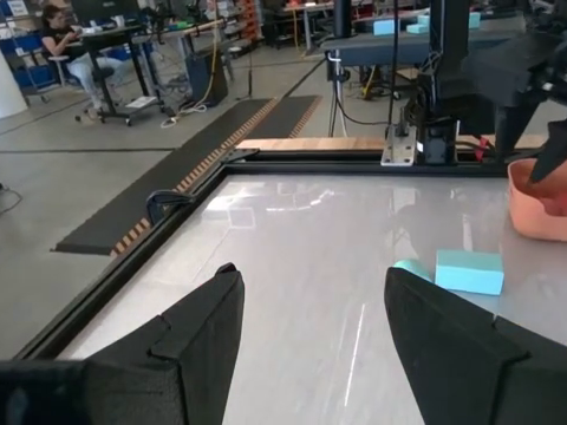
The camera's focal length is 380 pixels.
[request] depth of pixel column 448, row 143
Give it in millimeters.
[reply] 570mm
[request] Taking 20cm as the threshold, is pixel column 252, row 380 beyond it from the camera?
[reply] yes
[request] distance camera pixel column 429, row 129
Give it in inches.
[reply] 22.1in
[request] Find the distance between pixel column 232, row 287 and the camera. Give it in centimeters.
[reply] 9.0cm
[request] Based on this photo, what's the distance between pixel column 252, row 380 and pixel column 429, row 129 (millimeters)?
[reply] 430mm
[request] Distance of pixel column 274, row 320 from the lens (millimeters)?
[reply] 380mm
